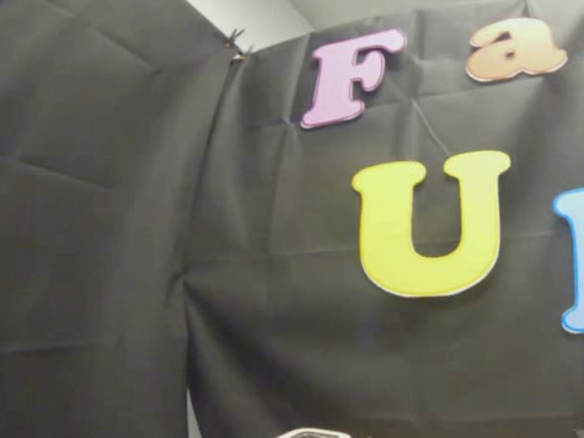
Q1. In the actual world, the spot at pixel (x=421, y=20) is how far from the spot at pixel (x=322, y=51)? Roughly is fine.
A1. 0.33m.

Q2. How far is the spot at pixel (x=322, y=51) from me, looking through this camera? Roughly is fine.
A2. 1.20m.

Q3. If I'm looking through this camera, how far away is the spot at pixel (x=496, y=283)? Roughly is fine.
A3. 0.68m.

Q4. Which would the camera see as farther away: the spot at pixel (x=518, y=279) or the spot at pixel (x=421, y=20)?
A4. The spot at pixel (x=421, y=20).

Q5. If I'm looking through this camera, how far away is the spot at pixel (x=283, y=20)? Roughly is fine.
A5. 2.33m.

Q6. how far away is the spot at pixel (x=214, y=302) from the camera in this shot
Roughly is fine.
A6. 1.06m.

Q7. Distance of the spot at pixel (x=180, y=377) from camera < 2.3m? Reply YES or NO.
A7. YES.

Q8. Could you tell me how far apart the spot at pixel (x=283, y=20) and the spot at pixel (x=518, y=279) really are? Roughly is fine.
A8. 2.40m.

